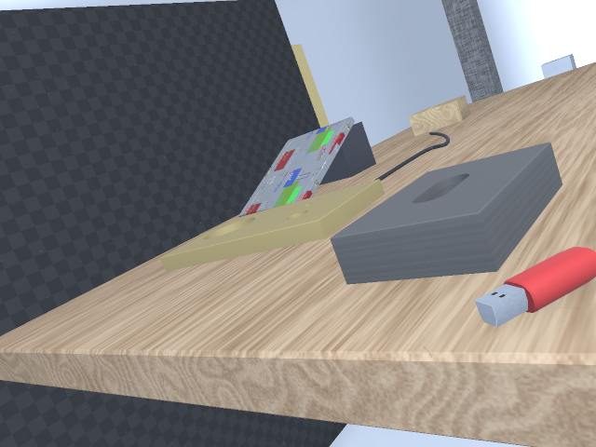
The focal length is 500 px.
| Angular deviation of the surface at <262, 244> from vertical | 0 degrees |
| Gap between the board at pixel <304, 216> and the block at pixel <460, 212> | 7.5 centimetres |
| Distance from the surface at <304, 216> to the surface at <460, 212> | 19.5 centimetres |
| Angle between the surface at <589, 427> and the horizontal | 90 degrees |
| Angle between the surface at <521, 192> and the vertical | 0 degrees |
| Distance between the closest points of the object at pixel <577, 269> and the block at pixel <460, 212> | 2.6 centimetres |
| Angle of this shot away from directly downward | 80 degrees |
